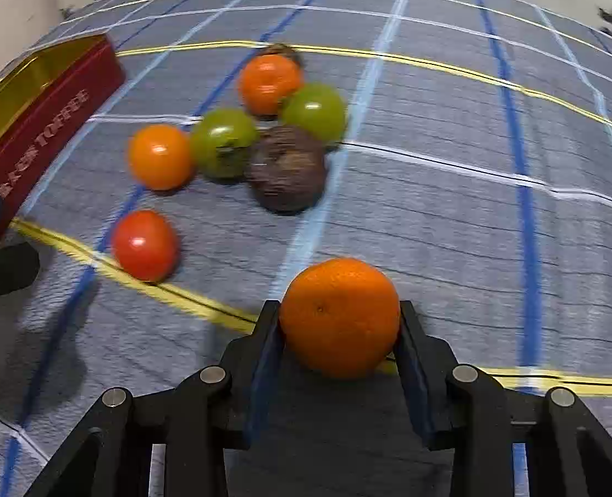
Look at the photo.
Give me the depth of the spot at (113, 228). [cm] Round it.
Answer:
16 cm or so.
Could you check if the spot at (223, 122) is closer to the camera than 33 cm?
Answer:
yep
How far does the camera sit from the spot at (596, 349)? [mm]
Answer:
It's about 105 mm away.
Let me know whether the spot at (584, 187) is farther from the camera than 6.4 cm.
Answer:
yep
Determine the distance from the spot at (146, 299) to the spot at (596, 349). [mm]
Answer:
That's roughly 207 mm.
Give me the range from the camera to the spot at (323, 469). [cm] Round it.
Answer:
Its depth is about 10 cm.
